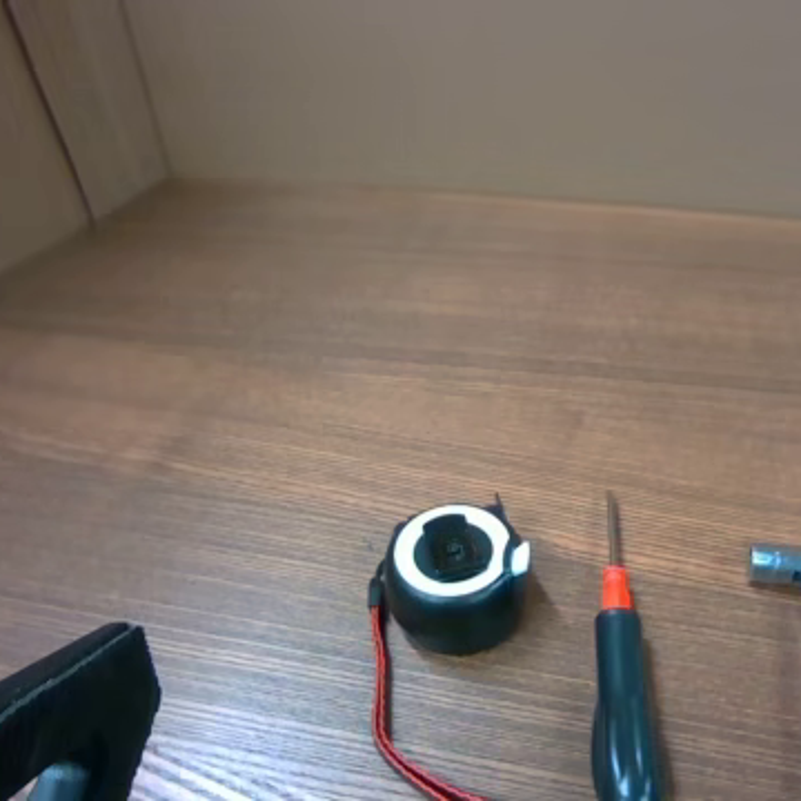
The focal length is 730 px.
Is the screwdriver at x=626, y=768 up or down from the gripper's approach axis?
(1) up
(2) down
2
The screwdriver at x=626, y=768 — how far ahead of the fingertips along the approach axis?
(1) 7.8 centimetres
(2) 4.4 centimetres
1
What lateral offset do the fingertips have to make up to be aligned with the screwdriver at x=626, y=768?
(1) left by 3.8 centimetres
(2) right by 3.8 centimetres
2
